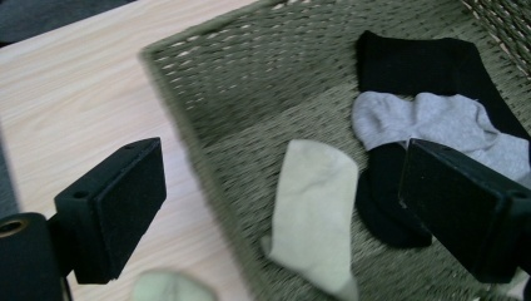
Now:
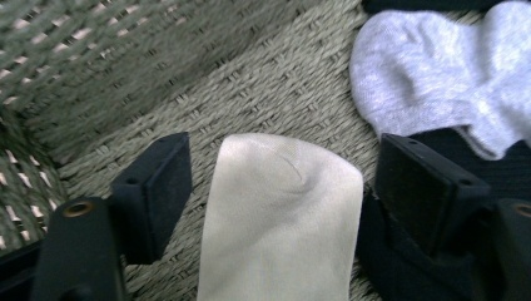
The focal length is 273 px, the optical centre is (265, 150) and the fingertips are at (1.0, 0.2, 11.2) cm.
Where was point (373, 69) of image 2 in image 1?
[363, 115]
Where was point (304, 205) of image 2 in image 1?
[329, 176]
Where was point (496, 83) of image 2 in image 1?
[418, 125]
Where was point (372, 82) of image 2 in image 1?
[362, 121]
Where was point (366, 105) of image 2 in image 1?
[359, 132]
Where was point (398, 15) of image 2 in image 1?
[374, 93]
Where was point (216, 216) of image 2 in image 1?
[285, 177]
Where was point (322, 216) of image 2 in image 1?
[337, 184]
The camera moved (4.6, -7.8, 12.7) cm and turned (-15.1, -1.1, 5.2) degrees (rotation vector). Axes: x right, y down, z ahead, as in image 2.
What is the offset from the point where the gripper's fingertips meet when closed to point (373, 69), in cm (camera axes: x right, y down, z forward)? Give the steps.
Same point in image 1: (363, 115)
Lens distortion: small
With the camera's turn undone = (363, 115) rotated by (15.1, 1.1, -5.2) degrees = (370, 27)
Disparity in y = 27 - 69 = -42 px
Pixels from centre = 27 - 150 = -123 px
Depth = (focal length * move down - pixels from centre * move ahead) / disparity = (273 * (-7.8) - (-123) * 12.7) / (-42) = (-2129.4 - (-1562.1)) / (-42) = -567.3 / (-42) = 13.5 cm
Right of the camera = (x - centre x) * depth / focal length = (373 - 265) * 13.5 / 273 = 5.3 cm
Down from the camera = (y - centre y) * depth / focal length = (69 - 150) * 13.5 / 273 = -4.0 cm
From the fingertips = (right, down, depth) - fingertips = (5.3, -4.0, 13.5) - (1.0, 0.2, 11.2) = (4.3, -4.2, 2.3) cm
Between the fingers? no
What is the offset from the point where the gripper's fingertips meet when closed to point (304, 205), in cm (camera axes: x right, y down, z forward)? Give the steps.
Same point in image 1: (329, 176)
Lens distortion: small
With the camera's turn undone = (329, 176) rotated by (15.1, 1.1, -5.2) degrees = (334, 97)
Disparity in y = 97 - 205 = -108 px
Pixels from centre = 97 - 150 = -53 px
Depth = (focal length * move down - pixels from centre * move ahead) / disparity = (273 * (-7.8) - (-53) * 12.7) / (-108) = (-2129.4 - (-673.1)) / (-108) = -1456.3 / (-108) = 13.5 cm
Right of the camera = (x - centre x) * depth / focal length = (304 - 265) * 13.5 / 273 = 1.9 cm
Down from the camera = (y - centre y) * depth / focal length = (205 - 150) * 13.5 / 273 = 2.7 cm
From the fingertips = (right, down, depth) - fingertips = (1.9, 2.7, 13.5) - (1.0, 0.2, 11.2) = (0.9, 2.5, 2.3) cm
Between the fingers? no
